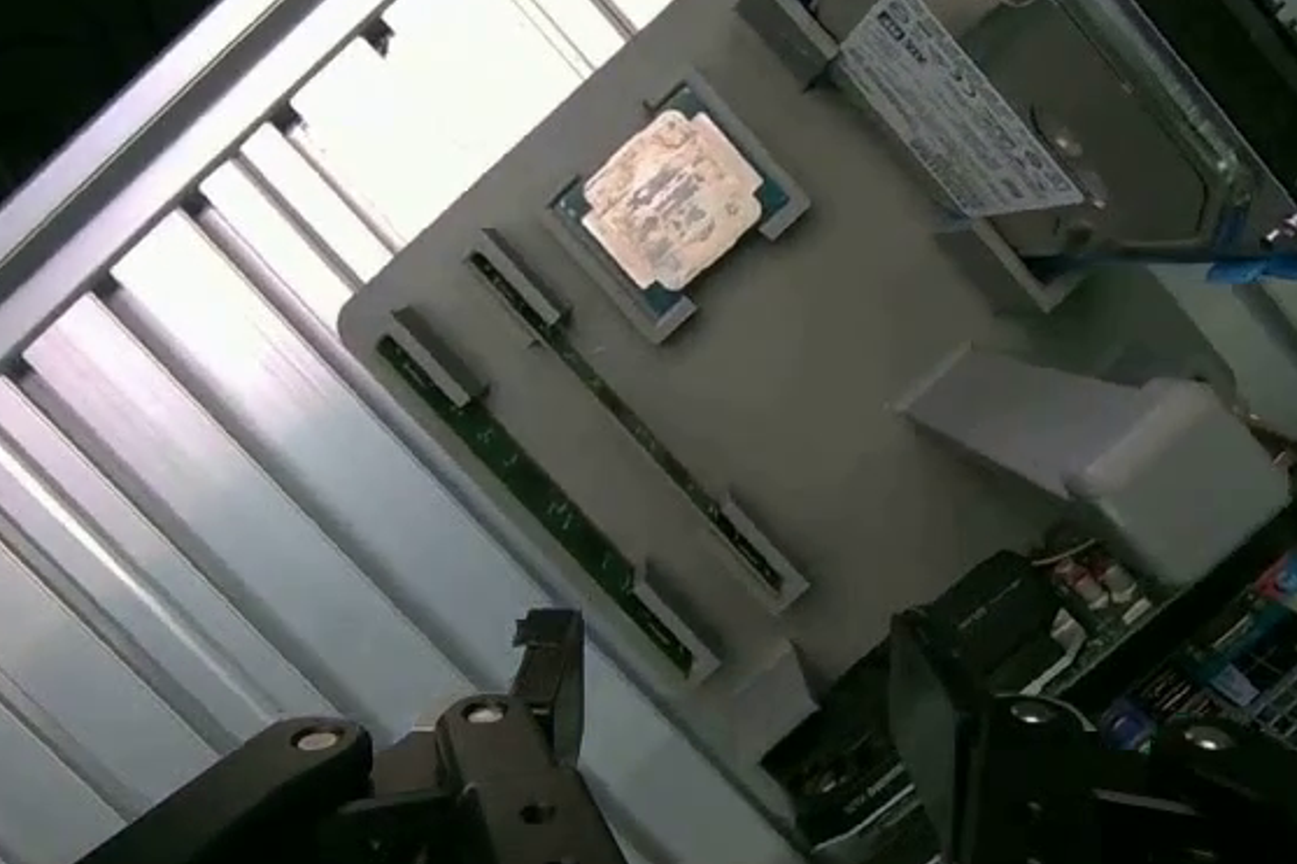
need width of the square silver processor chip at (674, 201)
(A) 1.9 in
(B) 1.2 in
A
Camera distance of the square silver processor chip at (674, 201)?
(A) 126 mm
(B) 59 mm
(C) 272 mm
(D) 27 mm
C
